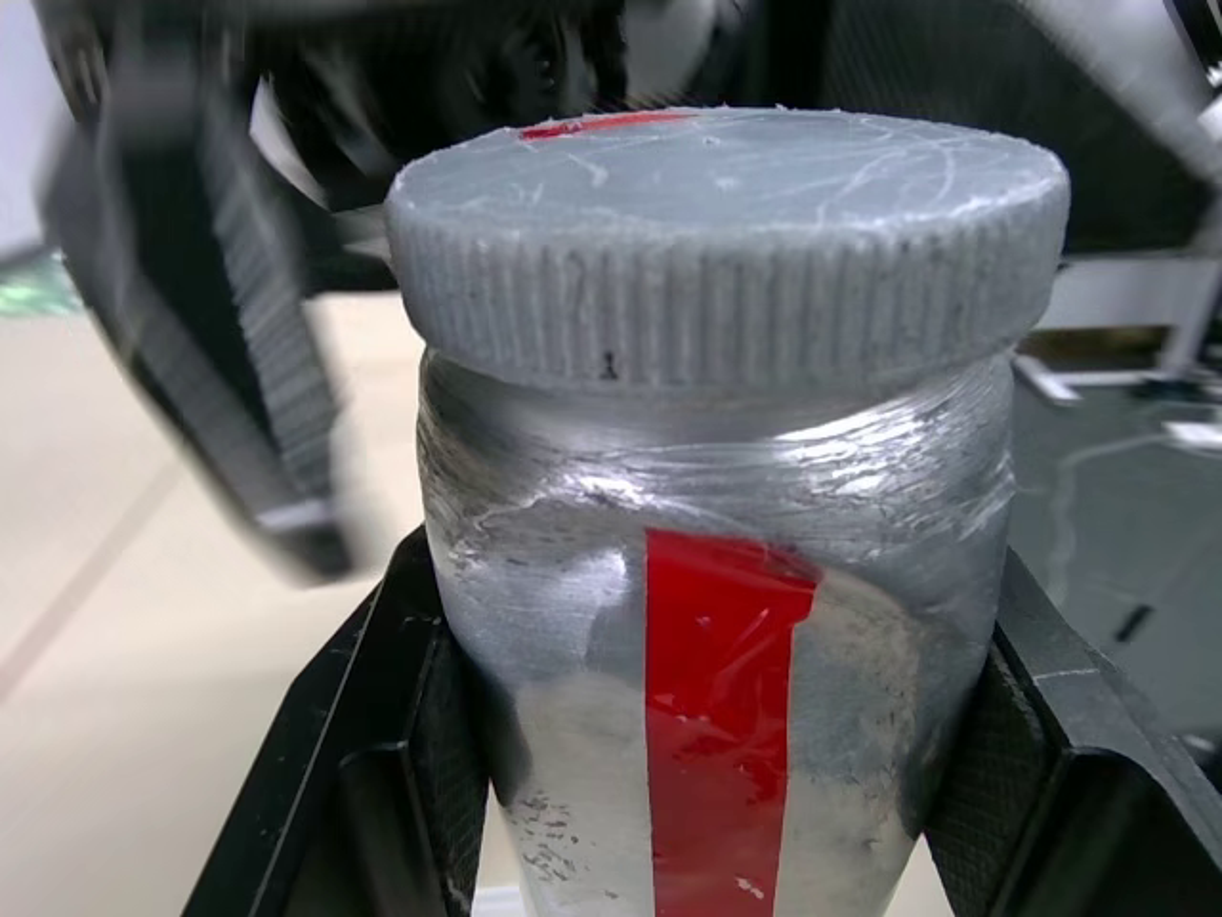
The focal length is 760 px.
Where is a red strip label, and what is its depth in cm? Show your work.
Location: (728, 600)
Edges: (646, 724), (787, 724)
Size in the image = 787 - 646 = 141 px
Actual size ~ 1.1 cm
Distance = focal length * actual size / size in the image = 760 * 1.1 / 141 = 5.9 cm
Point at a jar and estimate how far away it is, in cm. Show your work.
Location: (673, 721)
Edges: (426, 512), (1005, 512)
Size in the image = 1005 - 426 = 579 px
Actual size ~ 4.7 cm
Distance = focal length * actual size / size in the image = 760 * 4.7 / 579 = 6.2 cm
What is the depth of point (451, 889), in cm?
6.9
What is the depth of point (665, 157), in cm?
6.2
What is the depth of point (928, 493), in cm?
5.5
